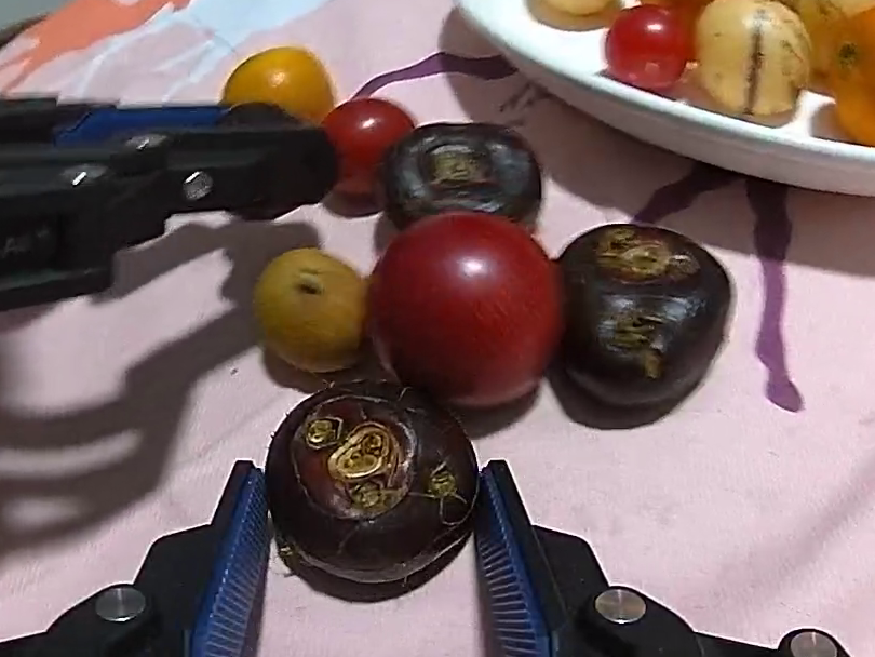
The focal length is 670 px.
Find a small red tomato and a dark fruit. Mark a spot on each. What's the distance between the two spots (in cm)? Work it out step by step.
Small red tomato: at (648, 45), depth ≈ 17.5 cm
Dark fruit: at (372, 470), depth ≈ 11.4 cm
Offset in the image plane ≈ 13.4 cm
Depth offset = 17.5 - 11.4 = 6.1 cm
Distance = √(offset in the image plane² + depth offset²) = √(13.4² + 6.1²) = 14.7 cm
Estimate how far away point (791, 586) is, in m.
0.099
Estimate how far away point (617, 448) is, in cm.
12.9
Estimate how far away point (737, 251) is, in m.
0.154
